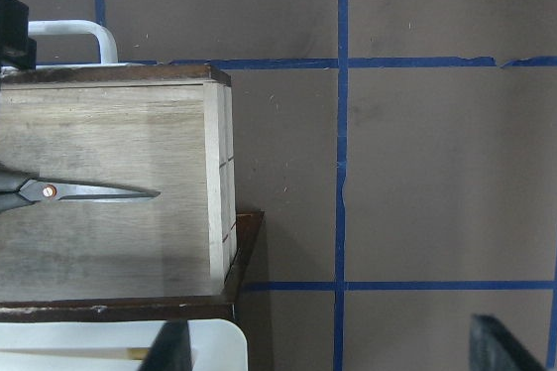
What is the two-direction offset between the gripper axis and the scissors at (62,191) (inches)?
left 6.2 / up 1.0
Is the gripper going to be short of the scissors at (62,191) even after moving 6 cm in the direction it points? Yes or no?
Yes
